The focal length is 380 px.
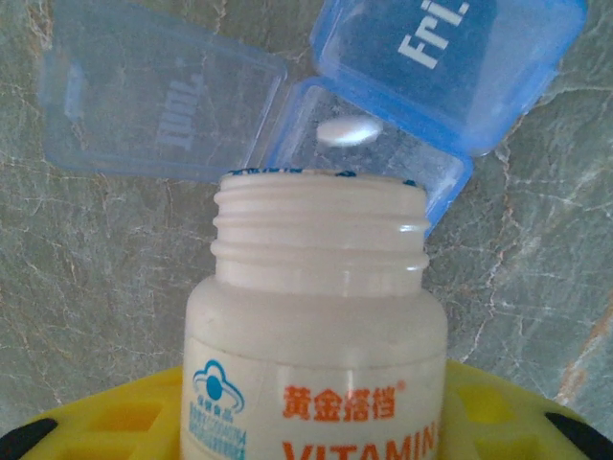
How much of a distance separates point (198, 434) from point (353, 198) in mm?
46

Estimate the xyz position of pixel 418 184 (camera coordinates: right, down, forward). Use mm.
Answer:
(21, -8, 67)

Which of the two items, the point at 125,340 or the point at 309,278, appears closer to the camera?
the point at 309,278

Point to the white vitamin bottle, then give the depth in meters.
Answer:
(317, 316), 0.058 meters

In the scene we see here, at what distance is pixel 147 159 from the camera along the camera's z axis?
6.7 centimetres

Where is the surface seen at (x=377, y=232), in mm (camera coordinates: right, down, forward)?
(13, 0, 62)

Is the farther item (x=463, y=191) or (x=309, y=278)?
(x=463, y=191)

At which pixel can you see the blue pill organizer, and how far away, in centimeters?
[450, 57], 6.5 centimeters

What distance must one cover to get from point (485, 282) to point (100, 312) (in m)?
0.143

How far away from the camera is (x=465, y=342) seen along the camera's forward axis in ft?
0.384

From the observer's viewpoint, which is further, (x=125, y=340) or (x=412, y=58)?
(x=125, y=340)

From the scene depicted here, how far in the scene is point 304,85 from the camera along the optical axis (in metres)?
0.076

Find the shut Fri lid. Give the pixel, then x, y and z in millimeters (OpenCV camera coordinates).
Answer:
(436,43), at (23, -32, 64)

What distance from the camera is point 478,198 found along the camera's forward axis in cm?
9.7

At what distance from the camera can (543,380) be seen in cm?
11.7

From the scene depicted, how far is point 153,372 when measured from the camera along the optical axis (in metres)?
0.161

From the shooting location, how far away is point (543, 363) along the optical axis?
11.4cm

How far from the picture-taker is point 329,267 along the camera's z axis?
0.061 metres

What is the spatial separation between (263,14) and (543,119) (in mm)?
70

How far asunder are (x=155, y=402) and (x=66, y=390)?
15.2cm
